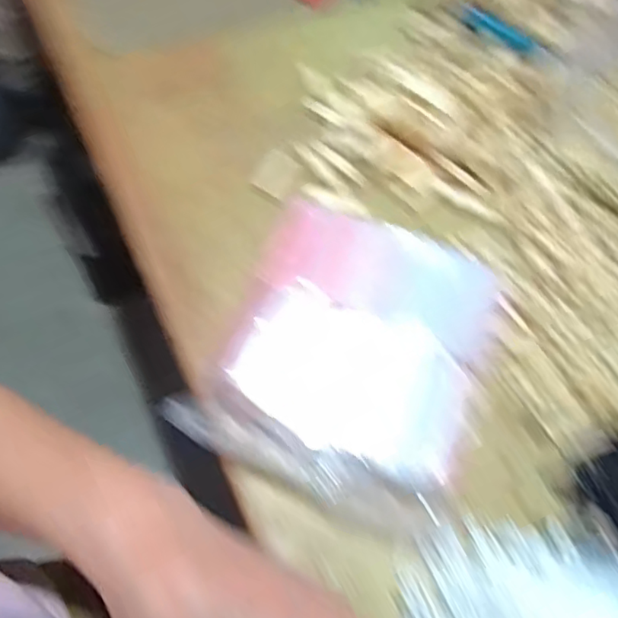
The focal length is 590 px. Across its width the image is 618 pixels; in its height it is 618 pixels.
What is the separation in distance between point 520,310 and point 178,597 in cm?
30.3

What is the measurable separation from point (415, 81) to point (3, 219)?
1157mm

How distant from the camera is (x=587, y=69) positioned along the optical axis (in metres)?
0.51

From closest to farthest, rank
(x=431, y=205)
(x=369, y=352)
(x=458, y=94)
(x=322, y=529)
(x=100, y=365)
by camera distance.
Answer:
(x=322, y=529) < (x=369, y=352) < (x=431, y=205) < (x=458, y=94) < (x=100, y=365)

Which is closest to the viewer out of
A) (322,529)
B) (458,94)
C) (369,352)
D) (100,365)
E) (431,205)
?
(322,529)

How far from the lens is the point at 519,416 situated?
1.298 ft

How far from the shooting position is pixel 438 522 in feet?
1.17

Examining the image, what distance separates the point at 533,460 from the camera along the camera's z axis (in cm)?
38.6

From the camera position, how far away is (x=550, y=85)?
0.51 meters

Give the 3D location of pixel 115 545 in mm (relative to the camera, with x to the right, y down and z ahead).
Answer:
(-76, 93, 234)

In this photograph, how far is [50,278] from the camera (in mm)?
1319

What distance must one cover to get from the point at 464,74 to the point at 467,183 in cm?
12.1

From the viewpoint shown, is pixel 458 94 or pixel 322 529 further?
pixel 458 94

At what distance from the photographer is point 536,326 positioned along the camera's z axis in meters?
0.42

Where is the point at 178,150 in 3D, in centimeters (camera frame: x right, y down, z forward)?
(-10.4, -12.7, 47.4)

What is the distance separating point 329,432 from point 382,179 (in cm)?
21.1

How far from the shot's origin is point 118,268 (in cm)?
130.2

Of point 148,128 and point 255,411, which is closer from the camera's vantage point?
point 255,411

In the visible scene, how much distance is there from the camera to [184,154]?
1.549 ft

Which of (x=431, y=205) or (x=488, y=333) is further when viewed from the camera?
(x=431, y=205)

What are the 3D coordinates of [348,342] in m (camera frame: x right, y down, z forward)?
(0.025, 0.022, 0.386)

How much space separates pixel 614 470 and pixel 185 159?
0.38m

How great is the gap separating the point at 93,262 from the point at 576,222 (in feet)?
3.58
